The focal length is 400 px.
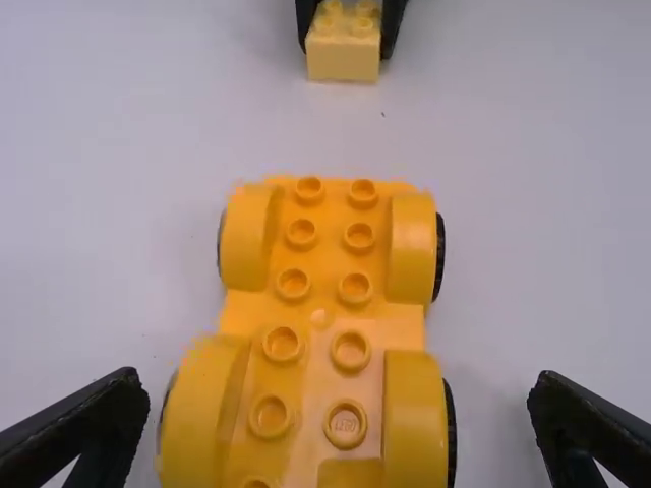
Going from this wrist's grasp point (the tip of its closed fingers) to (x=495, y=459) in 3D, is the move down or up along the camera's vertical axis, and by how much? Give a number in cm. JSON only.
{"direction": "down", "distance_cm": 1.9}

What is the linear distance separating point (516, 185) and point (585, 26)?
13.0cm

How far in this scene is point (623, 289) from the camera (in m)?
0.126

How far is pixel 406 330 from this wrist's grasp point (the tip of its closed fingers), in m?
0.022

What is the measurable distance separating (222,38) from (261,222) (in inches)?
6.19

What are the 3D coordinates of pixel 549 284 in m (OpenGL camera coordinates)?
(0.070, -0.012, -0.127)

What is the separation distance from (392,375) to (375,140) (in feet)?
0.357

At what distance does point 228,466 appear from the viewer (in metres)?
0.081

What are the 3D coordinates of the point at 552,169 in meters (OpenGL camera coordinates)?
(0.086, 0.031, -0.155)

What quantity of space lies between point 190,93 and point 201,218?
0.077 metres

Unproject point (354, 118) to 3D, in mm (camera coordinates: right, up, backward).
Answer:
(9, 57, -173)

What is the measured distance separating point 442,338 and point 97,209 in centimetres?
13.2

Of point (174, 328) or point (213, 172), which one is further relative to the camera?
point (213, 172)

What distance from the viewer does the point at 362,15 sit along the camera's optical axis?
0.181 metres

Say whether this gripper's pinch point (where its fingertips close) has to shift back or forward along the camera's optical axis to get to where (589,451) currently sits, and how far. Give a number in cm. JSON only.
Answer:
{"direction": "back", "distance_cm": 2.1}

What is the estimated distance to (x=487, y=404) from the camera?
0.354 feet

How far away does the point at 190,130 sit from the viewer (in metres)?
0.171

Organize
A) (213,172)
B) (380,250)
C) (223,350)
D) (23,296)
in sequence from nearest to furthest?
(223,350), (380,250), (23,296), (213,172)

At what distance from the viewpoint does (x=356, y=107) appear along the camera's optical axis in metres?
0.178

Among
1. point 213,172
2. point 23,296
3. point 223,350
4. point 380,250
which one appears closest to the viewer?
point 223,350

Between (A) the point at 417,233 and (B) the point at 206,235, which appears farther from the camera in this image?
(B) the point at 206,235

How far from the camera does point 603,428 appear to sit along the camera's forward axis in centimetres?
7.0

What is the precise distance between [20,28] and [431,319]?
26.9cm

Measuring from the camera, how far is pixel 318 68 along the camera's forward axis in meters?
0.183

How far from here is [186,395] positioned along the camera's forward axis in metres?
0.079

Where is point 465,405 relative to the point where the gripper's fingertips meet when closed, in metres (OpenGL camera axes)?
(0.035, -0.009, -0.013)

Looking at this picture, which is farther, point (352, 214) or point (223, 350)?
point (352, 214)
